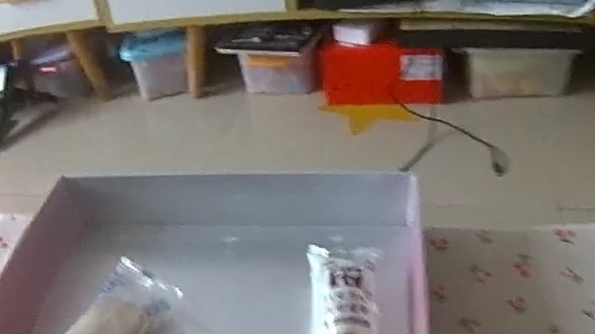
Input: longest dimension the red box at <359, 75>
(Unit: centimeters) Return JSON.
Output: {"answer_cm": 22.6}
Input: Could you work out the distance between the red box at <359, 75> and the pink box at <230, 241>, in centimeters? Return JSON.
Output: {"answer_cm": 75.4}
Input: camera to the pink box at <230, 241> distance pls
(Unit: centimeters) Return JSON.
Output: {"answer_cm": 39.5}
